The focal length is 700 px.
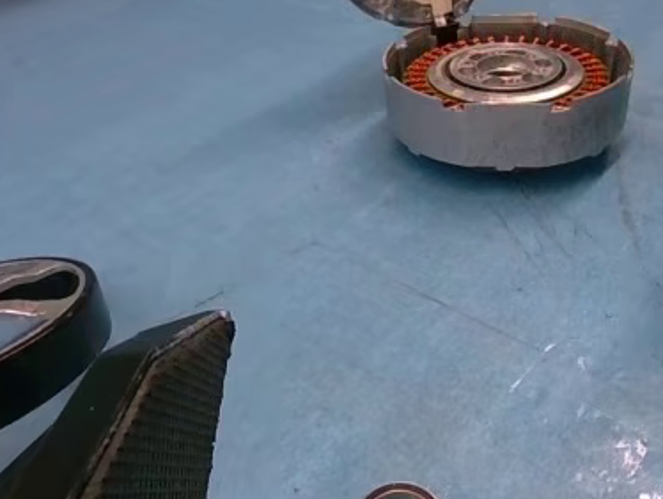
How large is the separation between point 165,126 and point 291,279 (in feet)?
0.387

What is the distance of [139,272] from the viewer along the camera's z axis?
0.236 meters

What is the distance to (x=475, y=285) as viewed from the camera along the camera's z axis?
21.4 cm

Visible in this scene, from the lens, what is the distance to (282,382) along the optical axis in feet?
0.629

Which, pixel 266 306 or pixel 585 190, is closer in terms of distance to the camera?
pixel 266 306

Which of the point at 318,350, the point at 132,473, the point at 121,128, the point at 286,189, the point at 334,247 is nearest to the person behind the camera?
the point at 132,473

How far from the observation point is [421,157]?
0.896 ft

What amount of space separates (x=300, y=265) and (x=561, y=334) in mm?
85

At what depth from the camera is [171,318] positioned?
0.217 meters

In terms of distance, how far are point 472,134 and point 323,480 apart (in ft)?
0.427

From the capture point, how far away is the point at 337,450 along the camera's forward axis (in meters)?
0.173

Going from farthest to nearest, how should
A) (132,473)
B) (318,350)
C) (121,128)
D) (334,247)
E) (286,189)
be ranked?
(121,128), (286,189), (334,247), (318,350), (132,473)

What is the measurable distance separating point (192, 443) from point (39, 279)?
133 millimetres

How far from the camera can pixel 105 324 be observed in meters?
0.190

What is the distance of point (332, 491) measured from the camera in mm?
164

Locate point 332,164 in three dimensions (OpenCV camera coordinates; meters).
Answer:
(0.001, -0.033, 0.275)

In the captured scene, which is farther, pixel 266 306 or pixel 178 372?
pixel 266 306

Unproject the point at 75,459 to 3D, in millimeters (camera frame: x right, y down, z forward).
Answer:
(-24, 20, 69)

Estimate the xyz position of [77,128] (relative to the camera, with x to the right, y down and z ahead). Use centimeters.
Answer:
(-10.9, -5.2, 31.1)

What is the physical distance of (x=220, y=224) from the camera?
252 millimetres

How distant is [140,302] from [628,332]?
14.7 centimetres

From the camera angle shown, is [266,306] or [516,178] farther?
[516,178]

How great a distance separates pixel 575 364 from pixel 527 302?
2.6cm
